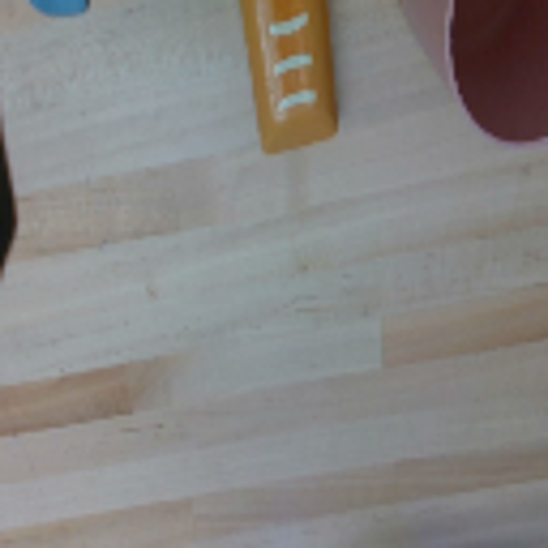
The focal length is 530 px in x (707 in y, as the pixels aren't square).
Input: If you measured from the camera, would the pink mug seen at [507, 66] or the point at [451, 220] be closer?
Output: I'd say the pink mug seen at [507, 66].
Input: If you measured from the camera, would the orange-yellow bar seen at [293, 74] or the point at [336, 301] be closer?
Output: I'd say the orange-yellow bar seen at [293, 74].
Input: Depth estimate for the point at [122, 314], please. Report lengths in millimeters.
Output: Approximately 356 mm.
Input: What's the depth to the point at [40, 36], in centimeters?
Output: Around 29.4 cm.
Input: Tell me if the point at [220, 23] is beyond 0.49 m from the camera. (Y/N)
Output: N.
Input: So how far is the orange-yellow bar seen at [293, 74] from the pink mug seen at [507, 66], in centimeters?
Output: About 10.8 cm apart.
